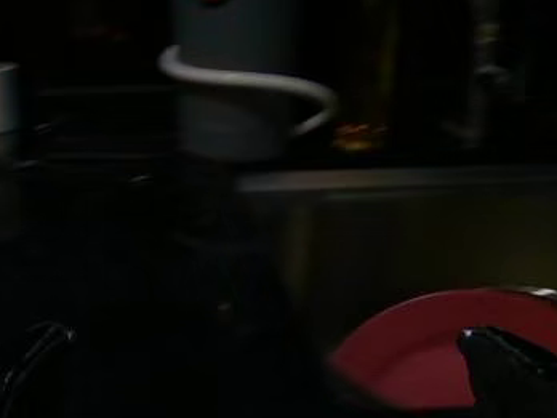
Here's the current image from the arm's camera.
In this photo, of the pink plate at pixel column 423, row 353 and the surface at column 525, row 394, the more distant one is the pink plate at pixel column 423, row 353.
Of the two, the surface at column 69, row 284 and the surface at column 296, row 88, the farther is the surface at column 296, row 88.
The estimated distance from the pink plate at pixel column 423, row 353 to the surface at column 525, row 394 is 363mm.
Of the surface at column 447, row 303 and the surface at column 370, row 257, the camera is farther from the surface at column 370, row 257.
